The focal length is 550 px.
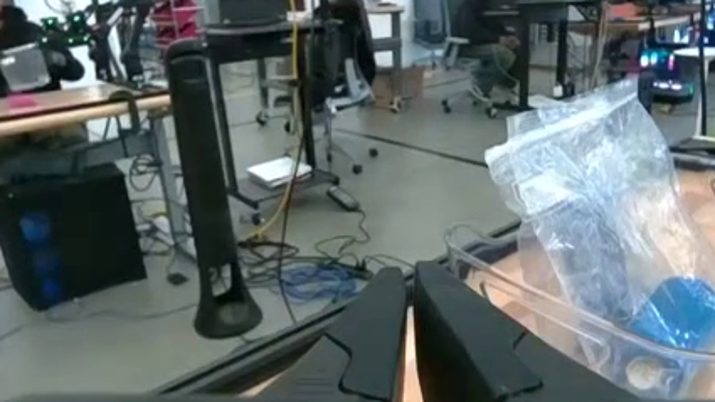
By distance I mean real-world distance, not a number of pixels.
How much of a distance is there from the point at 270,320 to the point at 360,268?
49.4cm

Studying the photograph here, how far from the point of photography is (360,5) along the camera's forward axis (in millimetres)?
3295

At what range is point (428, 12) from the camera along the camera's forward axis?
5.100m

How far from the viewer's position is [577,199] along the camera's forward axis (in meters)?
0.334

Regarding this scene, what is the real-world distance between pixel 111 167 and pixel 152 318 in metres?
0.699

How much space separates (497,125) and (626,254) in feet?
12.951

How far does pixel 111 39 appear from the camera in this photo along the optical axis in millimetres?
2412

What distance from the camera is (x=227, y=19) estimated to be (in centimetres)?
235.9

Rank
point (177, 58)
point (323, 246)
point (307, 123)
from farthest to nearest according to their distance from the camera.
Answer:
1. point (307, 123)
2. point (323, 246)
3. point (177, 58)

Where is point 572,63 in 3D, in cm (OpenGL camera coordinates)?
(160.0, 102.4, -401.4)

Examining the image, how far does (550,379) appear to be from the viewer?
61mm

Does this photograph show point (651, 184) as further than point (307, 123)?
No

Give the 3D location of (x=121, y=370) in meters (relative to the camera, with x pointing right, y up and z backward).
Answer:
(-0.780, -0.564, -1.810)

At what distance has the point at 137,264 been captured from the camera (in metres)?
2.409

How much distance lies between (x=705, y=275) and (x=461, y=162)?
3255 mm

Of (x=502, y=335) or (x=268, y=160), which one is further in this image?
(x=268, y=160)

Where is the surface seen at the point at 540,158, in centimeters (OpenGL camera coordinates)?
(10.8, 2.5, -32.0)

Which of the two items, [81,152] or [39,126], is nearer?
[39,126]

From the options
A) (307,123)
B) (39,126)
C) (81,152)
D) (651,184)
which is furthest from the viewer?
(307,123)

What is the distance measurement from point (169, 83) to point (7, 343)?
3.969 ft

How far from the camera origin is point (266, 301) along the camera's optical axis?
2.168m

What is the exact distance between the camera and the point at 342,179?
3494 mm

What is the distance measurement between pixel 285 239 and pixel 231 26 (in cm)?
102.9
